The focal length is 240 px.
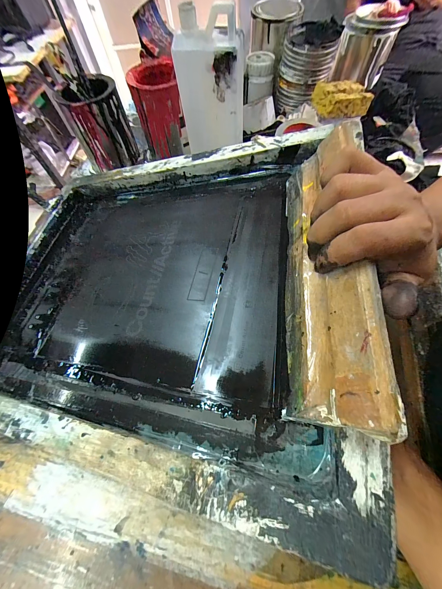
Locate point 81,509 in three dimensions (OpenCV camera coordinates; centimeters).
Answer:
(-15.9, 24.5, 26.8)

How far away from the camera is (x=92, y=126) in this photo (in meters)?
0.43

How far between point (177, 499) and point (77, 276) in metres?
0.32

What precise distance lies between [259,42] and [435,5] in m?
1.24

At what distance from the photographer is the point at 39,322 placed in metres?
0.34

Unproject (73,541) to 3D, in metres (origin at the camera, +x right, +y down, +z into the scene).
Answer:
(-0.161, 0.269, 0.257)

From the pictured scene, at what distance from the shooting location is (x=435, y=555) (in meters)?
0.18

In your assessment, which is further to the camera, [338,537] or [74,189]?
[74,189]

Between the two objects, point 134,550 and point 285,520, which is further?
point 134,550

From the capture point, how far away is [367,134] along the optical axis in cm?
51.9

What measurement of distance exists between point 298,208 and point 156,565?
15.65 inches

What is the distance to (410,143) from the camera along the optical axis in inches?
20.60

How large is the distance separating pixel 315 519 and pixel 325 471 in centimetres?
3.4

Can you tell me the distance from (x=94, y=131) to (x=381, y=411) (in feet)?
1.89

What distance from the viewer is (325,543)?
0.419 feet

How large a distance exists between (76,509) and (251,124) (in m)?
0.67

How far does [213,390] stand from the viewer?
216mm

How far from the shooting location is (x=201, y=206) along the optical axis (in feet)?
1.14

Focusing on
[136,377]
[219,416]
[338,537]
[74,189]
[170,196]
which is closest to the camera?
[338,537]

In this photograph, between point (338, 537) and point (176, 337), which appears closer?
point (338, 537)

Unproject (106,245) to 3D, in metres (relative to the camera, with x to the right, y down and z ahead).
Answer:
(-0.181, -0.077, 0.373)

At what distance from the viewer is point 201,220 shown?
33.4 cm

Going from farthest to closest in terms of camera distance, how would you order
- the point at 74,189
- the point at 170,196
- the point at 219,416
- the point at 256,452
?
the point at 74,189
the point at 170,196
the point at 219,416
the point at 256,452
